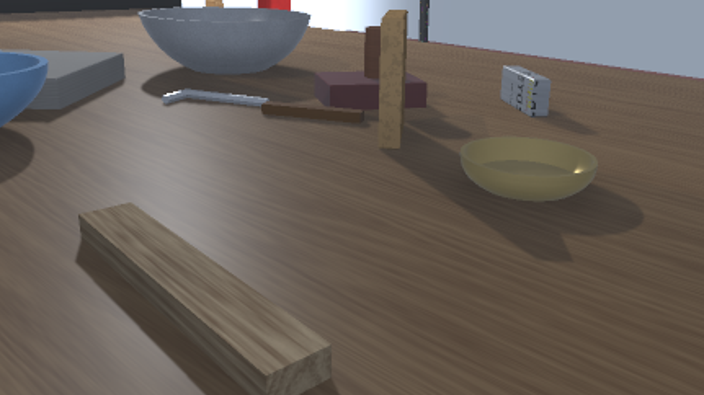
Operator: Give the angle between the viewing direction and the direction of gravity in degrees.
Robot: 69
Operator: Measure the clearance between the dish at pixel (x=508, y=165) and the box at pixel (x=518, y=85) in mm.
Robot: 100
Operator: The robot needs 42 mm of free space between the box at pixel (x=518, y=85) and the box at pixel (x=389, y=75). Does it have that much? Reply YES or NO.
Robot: YES
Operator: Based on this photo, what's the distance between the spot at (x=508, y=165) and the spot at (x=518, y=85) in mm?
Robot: 137
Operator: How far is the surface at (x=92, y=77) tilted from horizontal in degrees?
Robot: 90
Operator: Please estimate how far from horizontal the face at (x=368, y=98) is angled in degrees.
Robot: 90
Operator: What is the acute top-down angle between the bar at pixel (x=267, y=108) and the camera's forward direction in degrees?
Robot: 72
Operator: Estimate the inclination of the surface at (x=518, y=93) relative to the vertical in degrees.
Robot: 0
